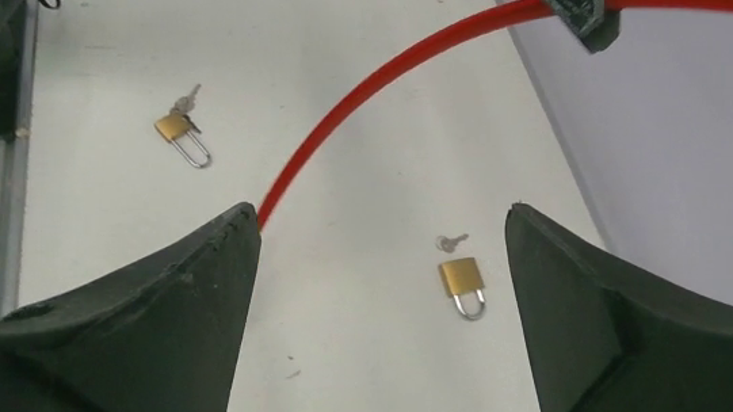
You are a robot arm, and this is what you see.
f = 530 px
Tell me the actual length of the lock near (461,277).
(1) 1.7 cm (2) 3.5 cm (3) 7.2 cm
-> (3)
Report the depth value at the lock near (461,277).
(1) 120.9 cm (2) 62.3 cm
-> (2)
